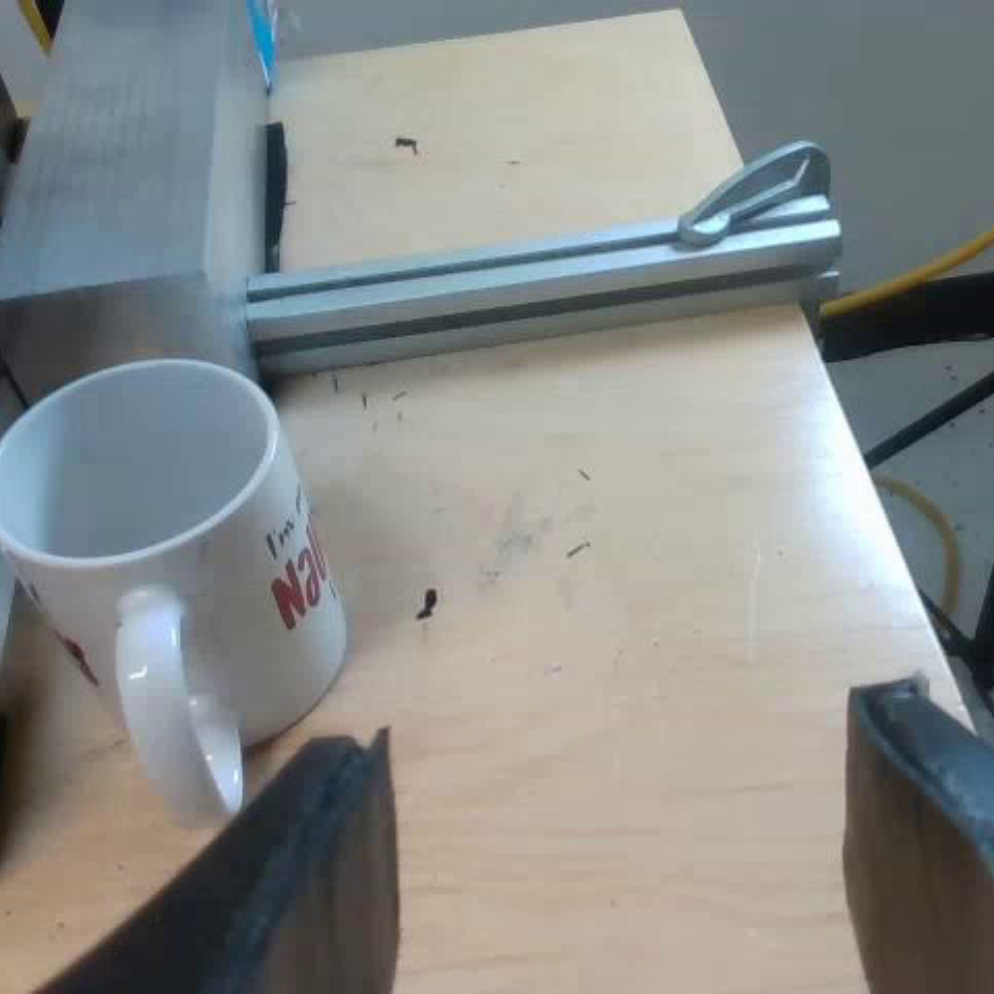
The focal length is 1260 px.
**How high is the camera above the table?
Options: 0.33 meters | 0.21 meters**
0.33 meters

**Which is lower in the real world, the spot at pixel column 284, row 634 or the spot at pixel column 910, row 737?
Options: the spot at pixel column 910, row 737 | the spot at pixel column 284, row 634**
the spot at pixel column 284, row 634

